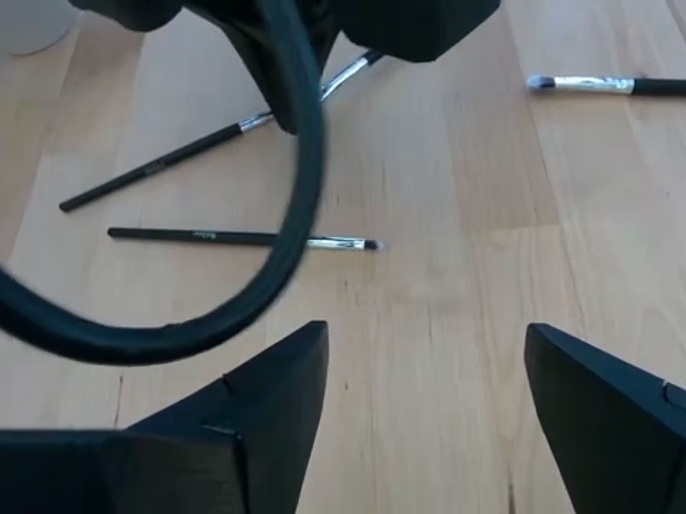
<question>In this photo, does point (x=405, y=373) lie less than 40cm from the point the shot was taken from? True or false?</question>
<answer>true</answer>
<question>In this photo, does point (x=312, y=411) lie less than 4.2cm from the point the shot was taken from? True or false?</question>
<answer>false</answer>
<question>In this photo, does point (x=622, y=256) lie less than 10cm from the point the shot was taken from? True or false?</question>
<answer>false</answer>
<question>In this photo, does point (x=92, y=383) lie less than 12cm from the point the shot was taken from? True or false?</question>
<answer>false</answer>
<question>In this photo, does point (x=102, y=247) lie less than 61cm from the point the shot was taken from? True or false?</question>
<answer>true</answer>
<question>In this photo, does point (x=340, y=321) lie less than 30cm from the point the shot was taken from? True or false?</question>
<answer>true</answer>
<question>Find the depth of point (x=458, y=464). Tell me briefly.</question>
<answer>Around 17.8cm.</answer>
